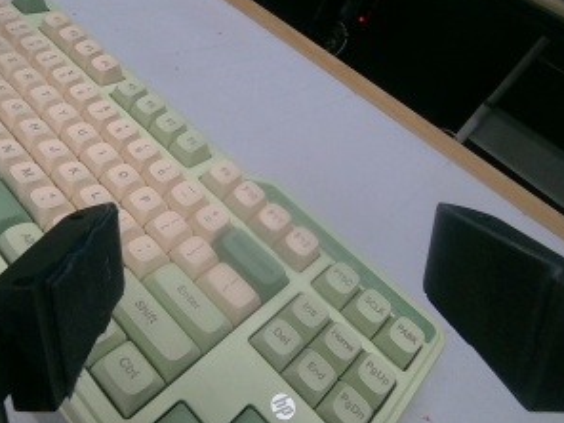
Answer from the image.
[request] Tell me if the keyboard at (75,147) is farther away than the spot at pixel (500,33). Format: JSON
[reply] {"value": false}
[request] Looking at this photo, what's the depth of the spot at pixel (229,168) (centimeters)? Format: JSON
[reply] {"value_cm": 22.8}
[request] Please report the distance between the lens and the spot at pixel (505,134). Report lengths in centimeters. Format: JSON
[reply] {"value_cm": 155.1}
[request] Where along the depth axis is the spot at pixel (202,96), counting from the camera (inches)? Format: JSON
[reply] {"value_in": 13.5}
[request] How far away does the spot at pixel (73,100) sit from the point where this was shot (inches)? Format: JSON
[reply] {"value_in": 9.1}
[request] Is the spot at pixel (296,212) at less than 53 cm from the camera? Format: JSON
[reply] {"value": true}
